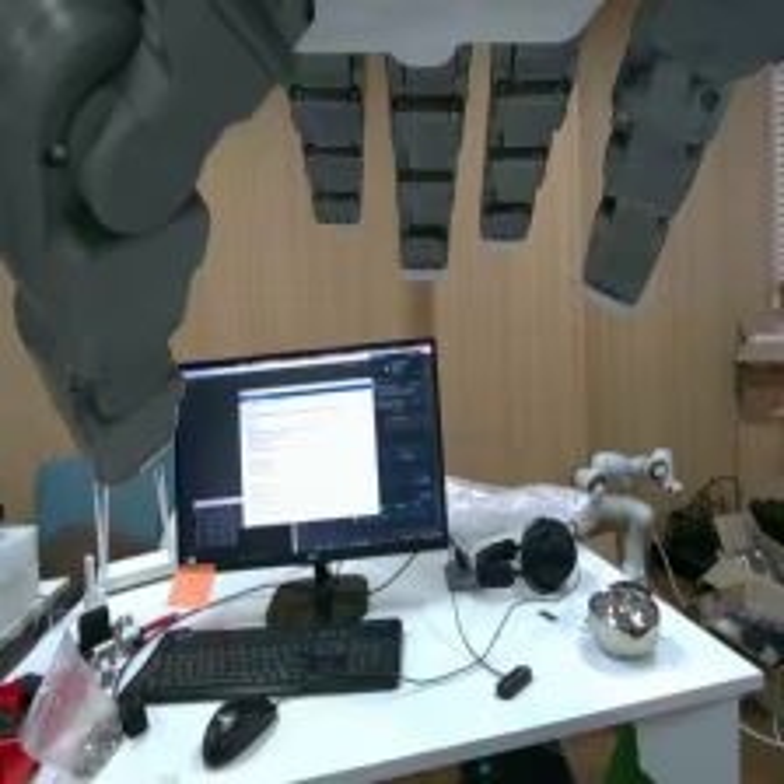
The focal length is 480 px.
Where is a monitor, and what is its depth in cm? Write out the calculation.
Position in the image: (316, 460)
Edge pixels: (175, 478), (444, 460)
Span in the image = √((444 - 175)² + (478 - 460)²) = 270 px
Physical span ≈ 54.1 cm
Depth = focal length × physical span / span in the image = 480 × 54.1 / 270 = 96.2 cm
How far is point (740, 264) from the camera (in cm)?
305.3
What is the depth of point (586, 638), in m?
0.805
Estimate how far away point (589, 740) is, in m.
1.615
